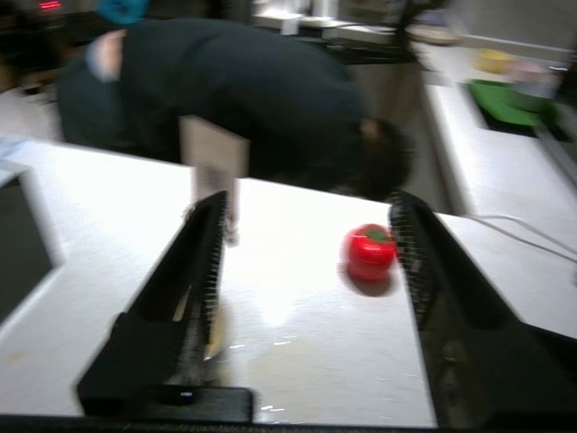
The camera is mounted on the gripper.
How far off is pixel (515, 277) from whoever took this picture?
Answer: About 56.1 centimetres
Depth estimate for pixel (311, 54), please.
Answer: About 83.6 centimetres
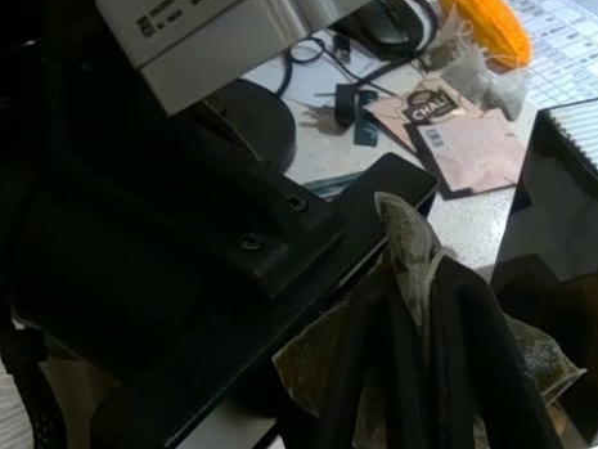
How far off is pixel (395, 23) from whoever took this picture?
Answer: About 77.3 centimetres
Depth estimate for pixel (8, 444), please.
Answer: About 141.3 centimetres
